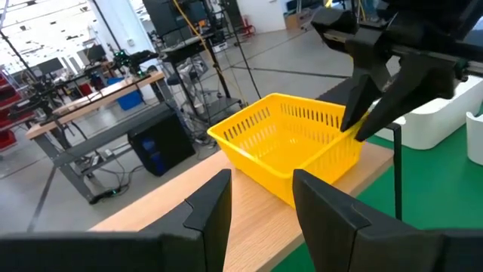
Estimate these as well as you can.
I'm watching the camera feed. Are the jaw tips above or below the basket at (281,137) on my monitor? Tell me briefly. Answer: The jaw tips appear below the basket at (281,137) in the picture.
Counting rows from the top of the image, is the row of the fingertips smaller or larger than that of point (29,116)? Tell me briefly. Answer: The row number is larger for the fingertips.
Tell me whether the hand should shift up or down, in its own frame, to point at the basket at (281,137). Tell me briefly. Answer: Shift down.
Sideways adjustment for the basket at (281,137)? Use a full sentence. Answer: Laterally, the basket at (281,137) lies away from the gripper tips by 42mm right.
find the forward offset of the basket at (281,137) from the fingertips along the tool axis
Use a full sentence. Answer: The gripper's remaining advance to be level with the basket at (281,137) is 227mm.
